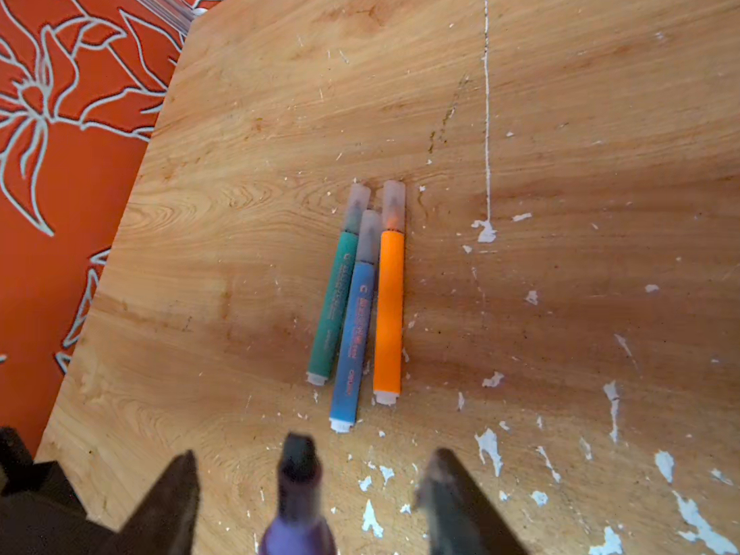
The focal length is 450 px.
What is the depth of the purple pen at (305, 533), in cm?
7.9
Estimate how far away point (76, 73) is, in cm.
68.4
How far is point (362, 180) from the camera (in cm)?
35.1
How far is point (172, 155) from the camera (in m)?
0.62
